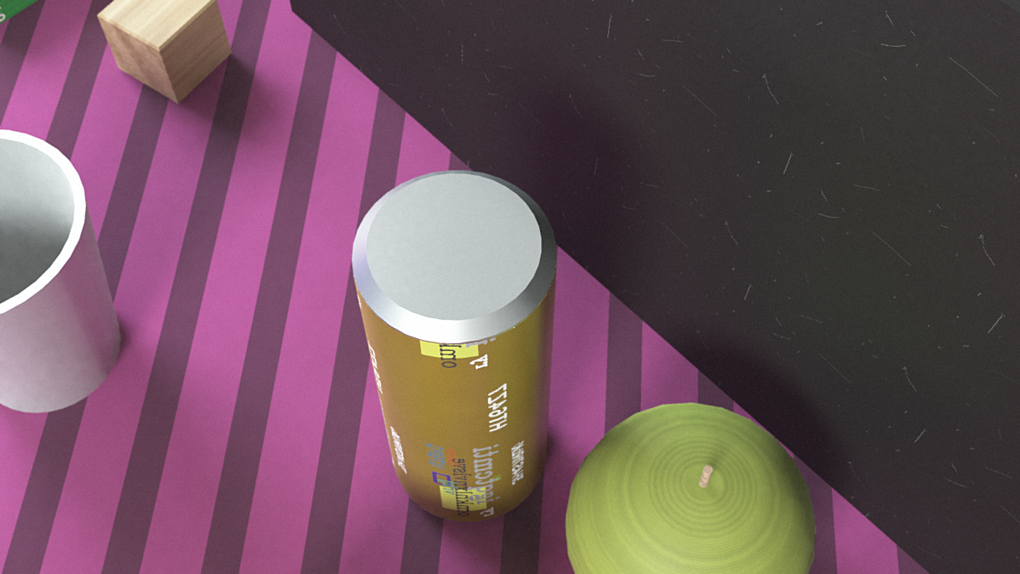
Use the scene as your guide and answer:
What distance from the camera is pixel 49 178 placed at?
16.18 inches

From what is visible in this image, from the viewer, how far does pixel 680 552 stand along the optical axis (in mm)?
348

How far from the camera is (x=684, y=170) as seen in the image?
1.229ft

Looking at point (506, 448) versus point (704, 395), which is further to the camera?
point (704, 395)

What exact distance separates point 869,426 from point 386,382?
0.150 metres

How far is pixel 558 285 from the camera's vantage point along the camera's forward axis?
18.48 inches

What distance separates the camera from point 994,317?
306 millimetres

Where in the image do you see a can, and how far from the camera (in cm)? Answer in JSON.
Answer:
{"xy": [460, 338], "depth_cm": 30.9}

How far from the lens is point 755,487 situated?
1.165 feet

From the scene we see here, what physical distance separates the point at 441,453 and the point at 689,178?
0.363ft

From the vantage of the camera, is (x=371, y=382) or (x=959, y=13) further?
(x=371, y=382)

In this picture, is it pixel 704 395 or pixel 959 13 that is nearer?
pixel 959 13

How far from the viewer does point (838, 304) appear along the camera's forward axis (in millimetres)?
355

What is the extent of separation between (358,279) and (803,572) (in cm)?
15.7

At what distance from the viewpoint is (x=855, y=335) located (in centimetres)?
35.8

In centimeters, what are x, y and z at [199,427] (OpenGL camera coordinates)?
(-10.9, -5.0, -44.0)

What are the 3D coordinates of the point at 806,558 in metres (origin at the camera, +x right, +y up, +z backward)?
(0.087, -0.079, -0.364)

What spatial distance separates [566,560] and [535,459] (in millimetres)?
39
